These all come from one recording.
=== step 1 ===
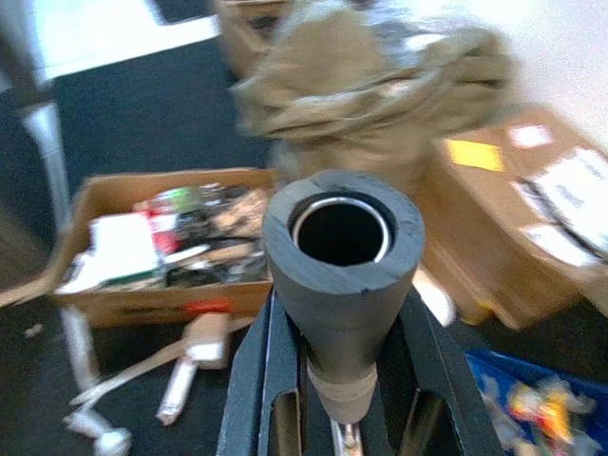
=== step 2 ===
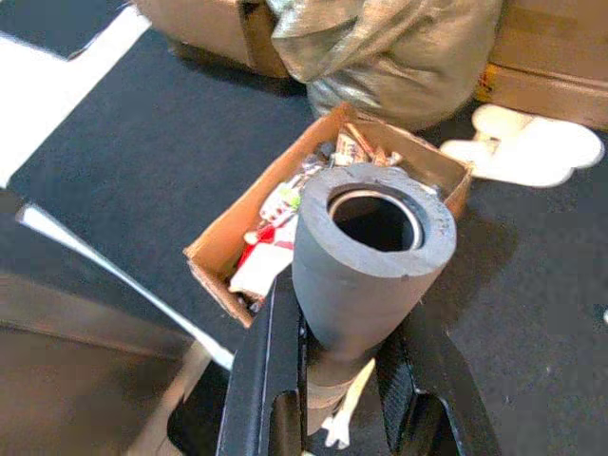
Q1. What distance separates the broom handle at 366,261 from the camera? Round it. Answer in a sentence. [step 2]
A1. From the look of it, the broom handle at 366,261 is 6 centimeters from the camera.

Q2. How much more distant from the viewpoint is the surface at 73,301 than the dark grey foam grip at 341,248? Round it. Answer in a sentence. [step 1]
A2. Seen from the camera, the surface at 73,301 lies further off than the dark grey foam grip at 341,248 by about 72 centimeters.

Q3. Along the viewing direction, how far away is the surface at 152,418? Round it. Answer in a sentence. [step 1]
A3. From where the picture was taken, the surface at 152,418 is about 80 centimeters away.

